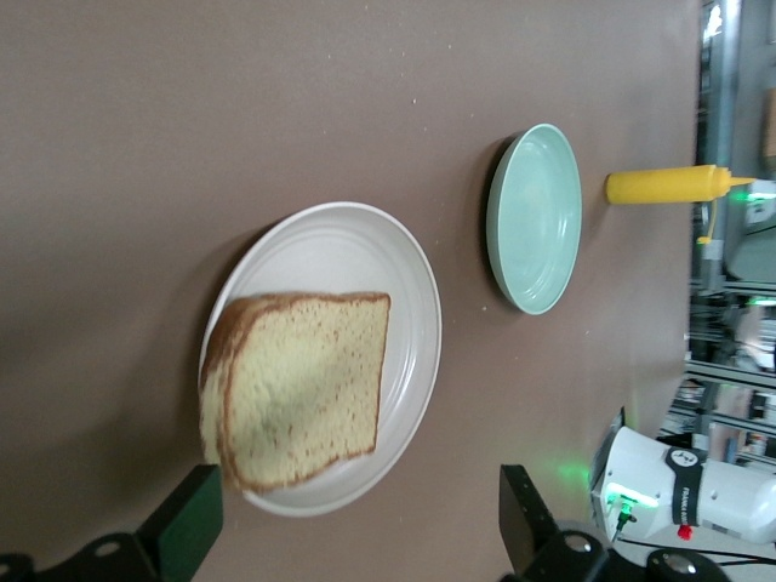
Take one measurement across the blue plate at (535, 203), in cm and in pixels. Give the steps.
True span ~ 19.7 cm
Edge pixels: (528, 312), (539, 125)
Span in the image = sqrt((539 - 528)**2 + (312 - 125)**2) = 187 px
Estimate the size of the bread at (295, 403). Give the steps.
True span ~ 11.1 cm
Edge pixels: (295, 294), (295, 483)
Span in the image = 483 - 294 = 189 px
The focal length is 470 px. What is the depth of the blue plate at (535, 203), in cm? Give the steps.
Depth = focal length * true span / span in the image = 470 * 19.7 / 187 = 49.5 cm
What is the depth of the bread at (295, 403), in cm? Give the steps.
Depth = focal length * true span / span in the image = 470 * 11.1 / 189 = 27.6 cm
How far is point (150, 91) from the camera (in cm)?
22.7
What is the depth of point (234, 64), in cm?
25.7
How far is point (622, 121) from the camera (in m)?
0.754
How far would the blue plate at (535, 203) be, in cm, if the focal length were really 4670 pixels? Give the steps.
Depth = focal length * true span / span in the image = 4670 * 19.7 / 187 = 492.0 cm
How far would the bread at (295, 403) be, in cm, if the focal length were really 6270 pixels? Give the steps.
Depth = focal length * true span / span in the image = 6270 * 11.1 / 189 = 368.2 cm
